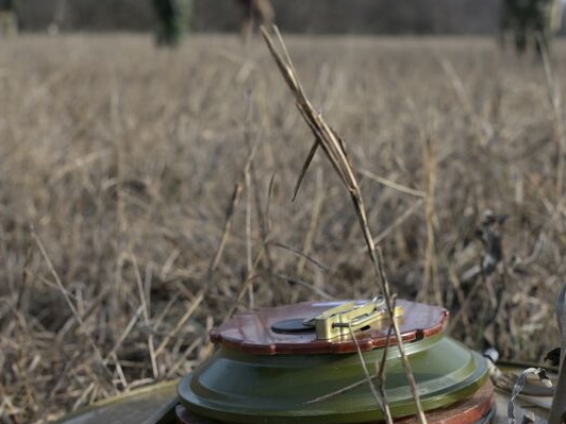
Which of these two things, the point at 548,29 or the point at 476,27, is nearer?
the point at 548,29

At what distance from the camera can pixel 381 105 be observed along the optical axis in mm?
3921

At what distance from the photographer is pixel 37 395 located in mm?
2041

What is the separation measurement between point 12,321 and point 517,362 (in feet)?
4.08

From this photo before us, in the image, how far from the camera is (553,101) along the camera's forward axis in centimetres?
233

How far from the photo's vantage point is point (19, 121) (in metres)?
4.46

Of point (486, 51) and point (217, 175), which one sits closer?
point (217, 175)

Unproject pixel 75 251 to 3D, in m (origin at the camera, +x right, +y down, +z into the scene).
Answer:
(-0.56, 0.11, 2.74)

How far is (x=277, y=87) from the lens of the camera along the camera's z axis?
4673 mm

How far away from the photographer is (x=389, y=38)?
20153 mm

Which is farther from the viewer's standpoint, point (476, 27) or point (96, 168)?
point (476, 27)

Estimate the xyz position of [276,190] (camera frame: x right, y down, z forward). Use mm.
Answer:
(-16, -61, 2923)

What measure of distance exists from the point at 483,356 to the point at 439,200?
1370mm

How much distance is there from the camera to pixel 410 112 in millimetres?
3482

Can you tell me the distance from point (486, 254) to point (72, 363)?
878 millimetres

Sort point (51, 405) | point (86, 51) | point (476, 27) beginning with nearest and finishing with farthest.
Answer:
point (51, 405), point (86, 51), point (476, 27)

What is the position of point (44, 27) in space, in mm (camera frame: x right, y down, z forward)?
(-5614, -4368, 24545)

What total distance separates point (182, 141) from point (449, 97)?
111 centimetres

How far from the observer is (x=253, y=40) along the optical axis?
5439 millimetres

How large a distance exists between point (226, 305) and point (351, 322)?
1.10 metres

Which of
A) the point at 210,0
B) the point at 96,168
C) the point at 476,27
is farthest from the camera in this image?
the point at 476,27

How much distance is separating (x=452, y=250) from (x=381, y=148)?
0.60 m

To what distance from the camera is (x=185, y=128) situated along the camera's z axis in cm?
385
